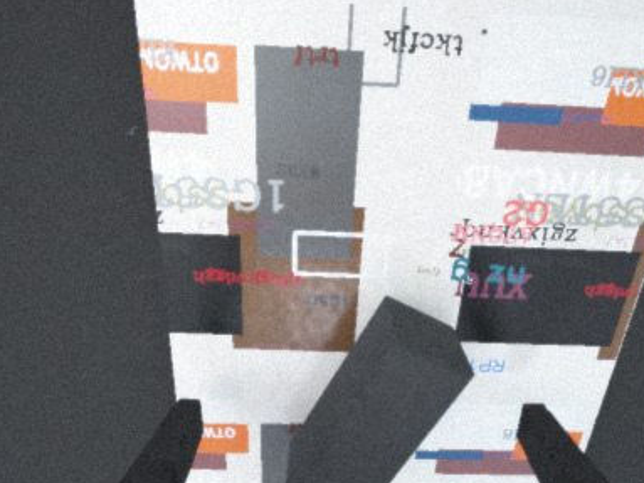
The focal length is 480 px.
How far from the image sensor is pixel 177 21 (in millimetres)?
121

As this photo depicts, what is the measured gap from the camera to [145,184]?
0.480 ft

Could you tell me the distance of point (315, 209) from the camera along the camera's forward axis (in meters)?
0.139

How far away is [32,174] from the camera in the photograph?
0.478 feet

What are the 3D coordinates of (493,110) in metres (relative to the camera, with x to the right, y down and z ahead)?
(0.046, -0.035, 0.128)

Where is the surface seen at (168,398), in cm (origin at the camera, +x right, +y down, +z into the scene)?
(-5.6, 5.8, 17.5)

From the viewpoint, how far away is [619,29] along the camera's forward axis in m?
0.120

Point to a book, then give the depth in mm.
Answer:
[411,175], 135 mm

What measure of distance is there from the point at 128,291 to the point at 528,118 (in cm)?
13.4

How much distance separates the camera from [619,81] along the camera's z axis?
0.125 meters

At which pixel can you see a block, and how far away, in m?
[375,413], 0.131 m

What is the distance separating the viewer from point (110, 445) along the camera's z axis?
184 mm

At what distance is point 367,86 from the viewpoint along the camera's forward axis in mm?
126
